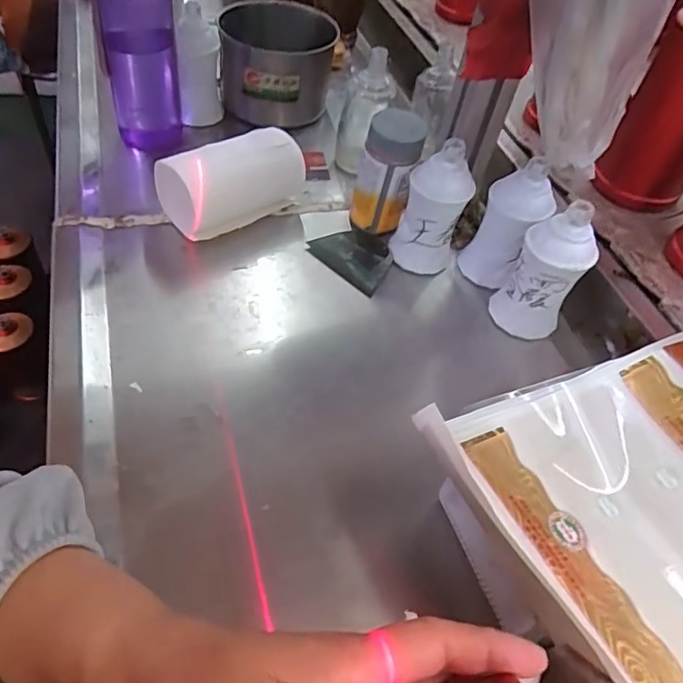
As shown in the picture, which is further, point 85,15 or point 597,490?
point 85,15

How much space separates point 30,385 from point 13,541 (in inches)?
29.38

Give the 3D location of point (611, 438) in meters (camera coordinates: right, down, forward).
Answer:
(0.172, 0.063, 0.371)

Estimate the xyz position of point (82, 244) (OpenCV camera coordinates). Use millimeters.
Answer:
(-239, -90, 490)

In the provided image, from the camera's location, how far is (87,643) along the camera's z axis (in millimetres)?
207

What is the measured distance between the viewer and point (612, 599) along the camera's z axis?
0.305 meters

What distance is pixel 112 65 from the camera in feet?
1.710

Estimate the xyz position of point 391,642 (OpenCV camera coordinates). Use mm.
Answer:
(18, 114, 210)

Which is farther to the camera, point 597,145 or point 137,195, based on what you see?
point 137,195

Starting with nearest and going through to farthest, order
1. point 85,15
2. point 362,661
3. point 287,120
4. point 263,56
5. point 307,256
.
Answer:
point 362,661, point 307,256, point 263,56, point 287,120, point 85,15

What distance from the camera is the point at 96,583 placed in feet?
0.752

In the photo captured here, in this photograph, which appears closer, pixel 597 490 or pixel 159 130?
pixel 597 490

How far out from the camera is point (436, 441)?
29.4cm

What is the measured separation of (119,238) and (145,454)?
0.774 ft

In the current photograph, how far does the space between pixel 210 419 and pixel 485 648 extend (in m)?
0.240

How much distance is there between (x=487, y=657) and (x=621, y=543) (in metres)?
0.163

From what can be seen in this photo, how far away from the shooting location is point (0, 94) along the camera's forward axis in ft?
5.651

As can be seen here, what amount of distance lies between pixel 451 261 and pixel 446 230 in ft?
0.144

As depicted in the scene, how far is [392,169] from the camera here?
0.505 metres

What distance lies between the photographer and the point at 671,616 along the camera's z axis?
0.314 m

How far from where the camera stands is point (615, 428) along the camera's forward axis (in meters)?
0.375

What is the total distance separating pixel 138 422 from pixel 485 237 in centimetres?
34.3

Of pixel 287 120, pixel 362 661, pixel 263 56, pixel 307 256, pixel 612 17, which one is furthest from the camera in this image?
pixel 287 120
